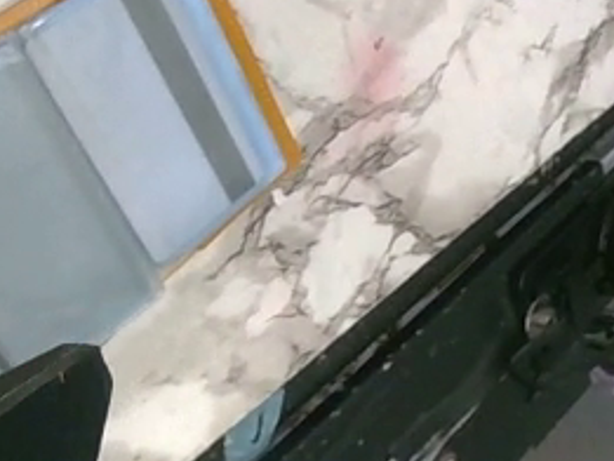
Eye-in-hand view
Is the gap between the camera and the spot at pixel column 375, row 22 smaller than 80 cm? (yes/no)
Yes.
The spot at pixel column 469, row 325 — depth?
About 47.0 cm.
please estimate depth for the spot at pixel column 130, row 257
About 30.8 cm.
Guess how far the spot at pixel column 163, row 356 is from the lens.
About 34.0 cm.
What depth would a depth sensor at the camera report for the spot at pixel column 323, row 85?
About 37.6 cm.
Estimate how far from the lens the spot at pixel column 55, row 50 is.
About 28.9 cm.
